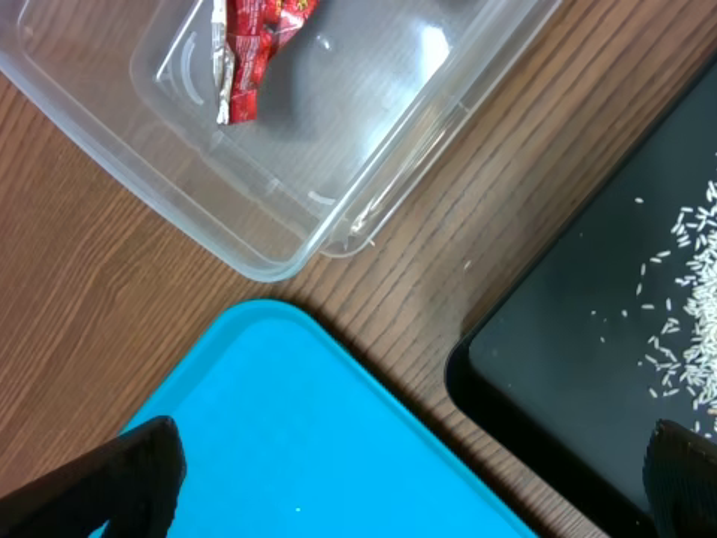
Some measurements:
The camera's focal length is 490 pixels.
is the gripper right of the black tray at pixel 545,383 No
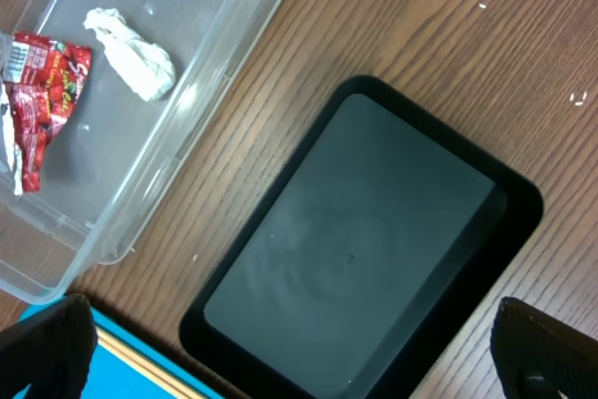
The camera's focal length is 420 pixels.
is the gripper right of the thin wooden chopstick Yes
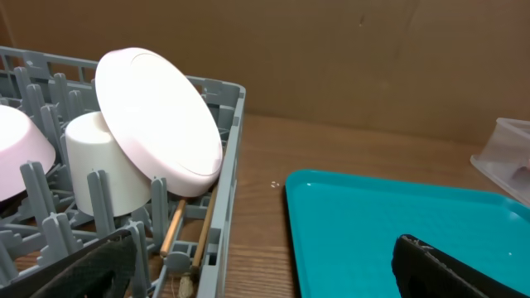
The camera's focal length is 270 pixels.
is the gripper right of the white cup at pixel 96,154 Yes
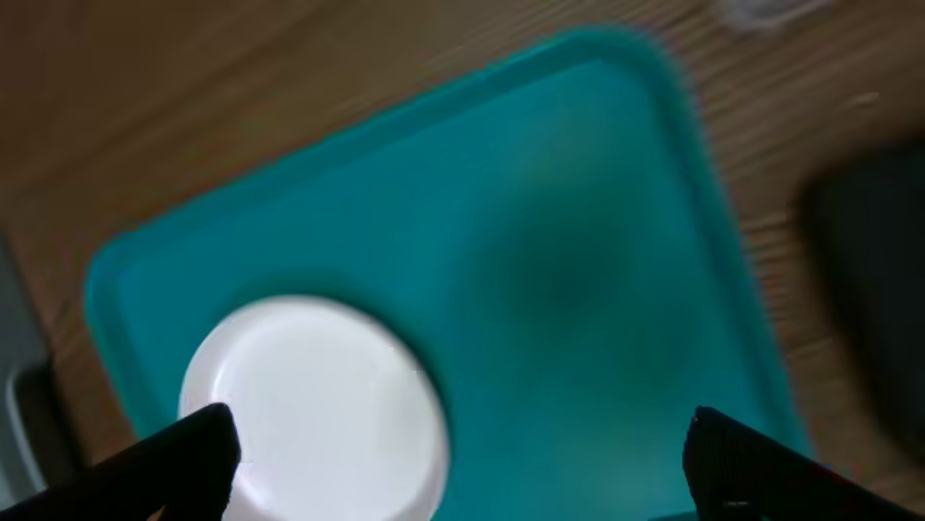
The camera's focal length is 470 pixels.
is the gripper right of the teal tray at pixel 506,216 No
